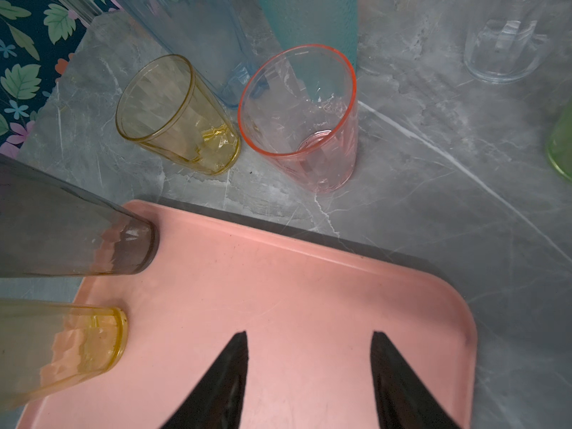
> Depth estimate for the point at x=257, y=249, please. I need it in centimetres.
23.8 centimetres
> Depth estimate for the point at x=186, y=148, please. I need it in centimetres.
22.6 centimetres
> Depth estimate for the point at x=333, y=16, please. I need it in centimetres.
17.8 centimetres
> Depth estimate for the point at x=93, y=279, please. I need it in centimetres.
30.5 centimetres
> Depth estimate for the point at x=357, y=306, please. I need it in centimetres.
19.0 centimetres
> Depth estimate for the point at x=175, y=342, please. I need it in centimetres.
24.4 centimetres
